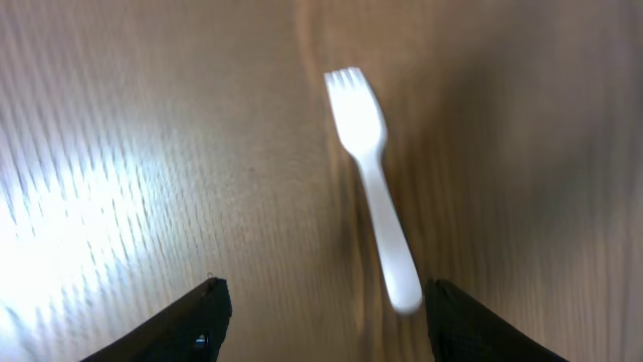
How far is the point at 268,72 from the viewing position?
0.607 feet

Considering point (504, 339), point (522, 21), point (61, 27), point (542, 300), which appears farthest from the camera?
point (542, 300)

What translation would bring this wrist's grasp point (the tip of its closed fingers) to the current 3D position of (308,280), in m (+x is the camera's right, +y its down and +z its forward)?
(-0.009, 0.028, 0.108)

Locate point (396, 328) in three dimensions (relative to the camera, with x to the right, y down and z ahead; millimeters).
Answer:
(49, 99, 219)

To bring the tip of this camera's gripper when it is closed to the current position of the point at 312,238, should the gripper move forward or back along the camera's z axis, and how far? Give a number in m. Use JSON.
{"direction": "forward", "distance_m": 0.106}

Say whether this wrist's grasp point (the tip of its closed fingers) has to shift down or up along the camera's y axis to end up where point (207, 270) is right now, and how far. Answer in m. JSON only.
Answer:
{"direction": "down", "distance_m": 0.019}

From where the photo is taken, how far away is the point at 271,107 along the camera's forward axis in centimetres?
18.8

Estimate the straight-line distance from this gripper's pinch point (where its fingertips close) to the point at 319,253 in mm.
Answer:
108

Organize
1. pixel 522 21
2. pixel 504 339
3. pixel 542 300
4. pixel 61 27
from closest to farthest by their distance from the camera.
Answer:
pixel 504 339, pixel 61 27, pixel 522 21, pixel 542 300

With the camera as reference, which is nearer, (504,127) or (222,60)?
(222,60)

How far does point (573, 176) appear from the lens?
0.760 ft

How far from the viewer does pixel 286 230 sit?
19.8 cm

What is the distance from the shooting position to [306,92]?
19.0 centimetres

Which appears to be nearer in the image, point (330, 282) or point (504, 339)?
point (504, 339)

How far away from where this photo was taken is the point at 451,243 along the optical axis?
0.719 feet

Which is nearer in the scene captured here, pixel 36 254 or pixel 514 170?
pixel 36 254

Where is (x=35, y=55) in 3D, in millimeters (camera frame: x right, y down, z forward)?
(-146, -64, 164)

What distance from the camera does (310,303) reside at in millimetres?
206

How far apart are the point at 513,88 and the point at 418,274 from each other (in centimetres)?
13.8

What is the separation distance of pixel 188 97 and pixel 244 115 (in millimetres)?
32

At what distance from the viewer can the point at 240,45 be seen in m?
0.181

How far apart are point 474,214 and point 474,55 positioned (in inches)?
4.08

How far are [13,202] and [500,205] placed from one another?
0.289 m

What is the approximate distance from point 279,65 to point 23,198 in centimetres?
15.3

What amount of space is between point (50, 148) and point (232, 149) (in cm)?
9.3

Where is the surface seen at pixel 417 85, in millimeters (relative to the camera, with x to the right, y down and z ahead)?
(58, -59, 202)

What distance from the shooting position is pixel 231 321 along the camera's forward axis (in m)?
0.198
